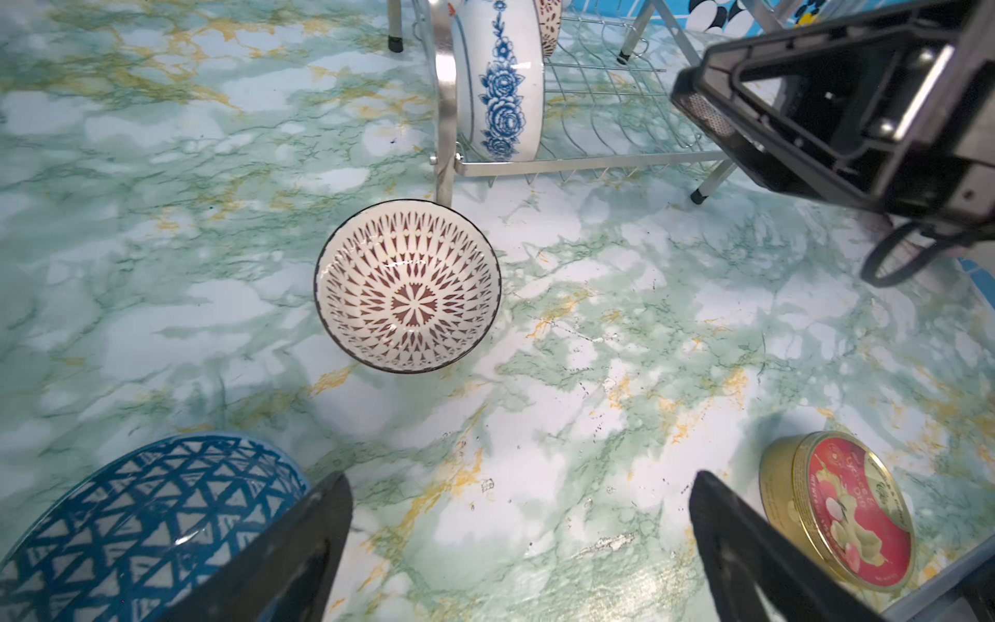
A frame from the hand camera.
<question>is the gripper right of the blue-lattice bowl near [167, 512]
A. Yes
B. No</question>
<answer>A.</answer>
<question>The blue-lattice bowl: how far in front of the fingers, along the direction the hand points?
A. 51 mm
B. 31 mm</question>
<answer>A.</answer>
<question>how far up or down should you move the gripper, in its own frame, to line up on the blue-lattice bowl?
A. down by 89 mm
B. up by 89 mm</question>
<answer>A.</answer>
